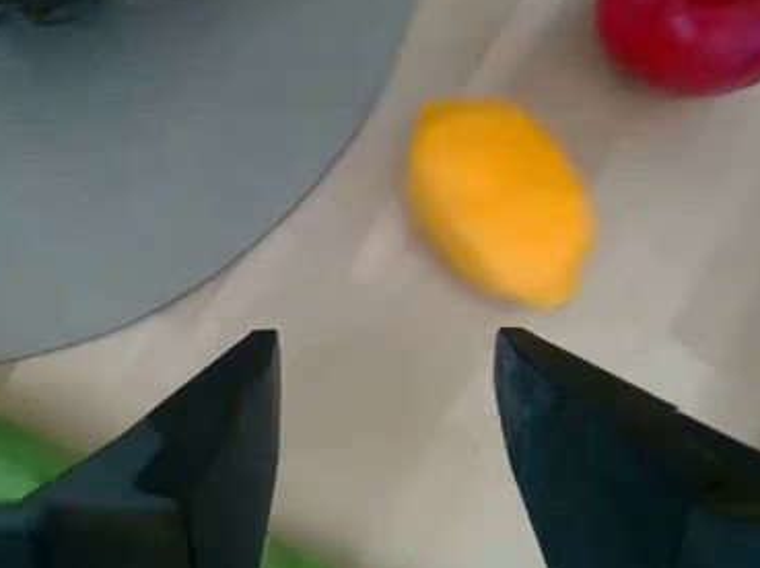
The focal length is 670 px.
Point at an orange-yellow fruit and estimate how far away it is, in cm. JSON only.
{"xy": [495, 186], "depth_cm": 20.8}
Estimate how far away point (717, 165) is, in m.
0.24
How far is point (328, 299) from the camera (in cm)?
24.7
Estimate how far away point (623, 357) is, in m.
0.24
